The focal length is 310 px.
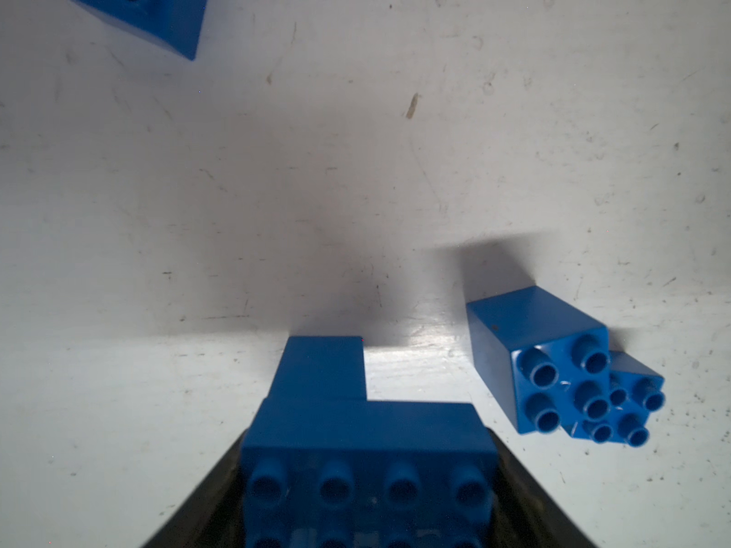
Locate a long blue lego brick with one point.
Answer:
[371, 479]

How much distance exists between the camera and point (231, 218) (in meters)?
0.117

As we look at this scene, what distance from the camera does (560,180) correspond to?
0.118 m

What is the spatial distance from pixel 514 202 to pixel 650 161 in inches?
2.13

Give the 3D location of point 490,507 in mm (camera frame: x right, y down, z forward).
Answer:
(29, 50, 71)

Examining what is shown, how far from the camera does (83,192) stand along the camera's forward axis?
111mm

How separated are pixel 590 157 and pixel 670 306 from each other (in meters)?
0.076

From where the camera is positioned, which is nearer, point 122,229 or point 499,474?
point 499,474

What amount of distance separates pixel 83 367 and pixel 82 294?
3.1 cm

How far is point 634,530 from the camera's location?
6.82 inches

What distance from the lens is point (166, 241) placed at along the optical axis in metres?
0.118

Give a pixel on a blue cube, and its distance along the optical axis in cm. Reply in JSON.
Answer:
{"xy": [318, 370], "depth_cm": 10.8}

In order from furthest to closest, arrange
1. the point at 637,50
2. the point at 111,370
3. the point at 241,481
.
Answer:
the point at 111,370 > the point at 637,50 > the point at 241,481

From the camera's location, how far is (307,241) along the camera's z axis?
0.396ft

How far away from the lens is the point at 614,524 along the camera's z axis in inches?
6.74

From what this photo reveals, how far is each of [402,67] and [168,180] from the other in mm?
92

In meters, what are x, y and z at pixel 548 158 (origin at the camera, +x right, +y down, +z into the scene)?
(0.069, -0.041, 0.115)

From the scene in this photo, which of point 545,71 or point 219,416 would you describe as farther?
point 219,416

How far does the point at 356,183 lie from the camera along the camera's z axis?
0.378 ft
